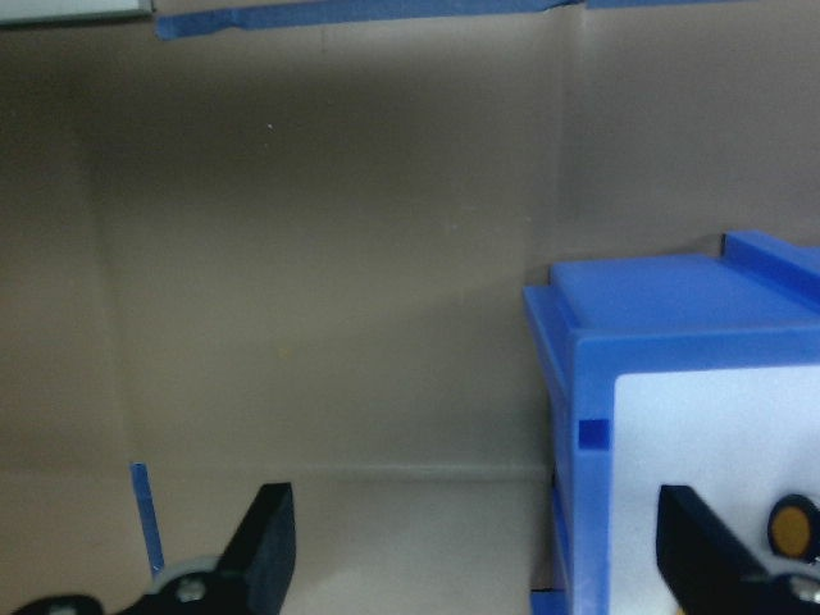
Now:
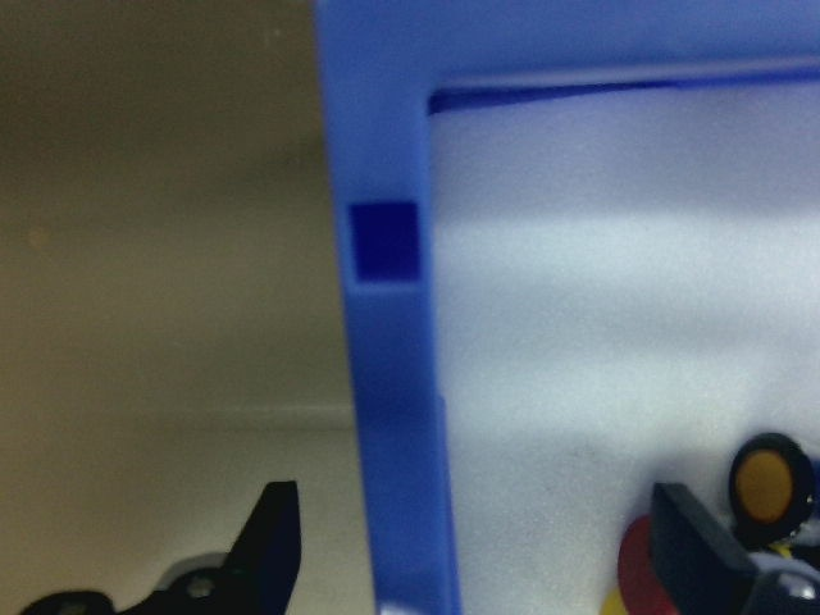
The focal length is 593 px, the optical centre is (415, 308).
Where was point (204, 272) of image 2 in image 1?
[399, 374]
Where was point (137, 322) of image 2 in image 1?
[351, 406]
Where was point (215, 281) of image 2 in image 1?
[406, 380]
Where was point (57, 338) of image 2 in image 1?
[296, 417]
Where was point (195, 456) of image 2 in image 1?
[383, 497]
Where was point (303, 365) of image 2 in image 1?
[462, 436]
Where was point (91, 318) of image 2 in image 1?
[321, 404]
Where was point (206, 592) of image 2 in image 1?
on the gripper
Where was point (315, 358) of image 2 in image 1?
[471, 431]
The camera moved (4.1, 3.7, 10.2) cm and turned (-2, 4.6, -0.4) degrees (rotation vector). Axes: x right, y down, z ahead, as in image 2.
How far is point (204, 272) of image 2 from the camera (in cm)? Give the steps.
Same point in image 1: (399, 374)
Lens distortion: small
Without the rotation = (399, 374) rotated by (2, -4.6, 0.4) degrees = (351, 353)
Disparity in x = 351 - 204 = 147 px
Pixels from centre = 351 - 415 = -64 px
Depth = (focal length * move right - pixels from centre * move ahead) / disparity = (593 * 4.1 - (-64) * 10.2) / 147 = (2431.3 - (-652.8)) / 147 = 3084.1 / 147 = 21.0 cm
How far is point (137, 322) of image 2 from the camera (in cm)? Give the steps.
Same point in image 1: (351, 406)
Lens distortion: small
Without the rotation = (351, 406) rotated by (2, -4.6, 0.4) degrees = (302, 385)
Disparity in x = 302 - 137 = 165 px
Pixels from centre = 302 - 415 = -113 px
Depth = (focal length * move right - pixels from centre * move ahead) / disparity = (593 * 4.1 - (-113) * 10.2) / 165 = (2431.3 - (-1152.6)) / 165 = 3583.9 / 165 = 21.7 cm
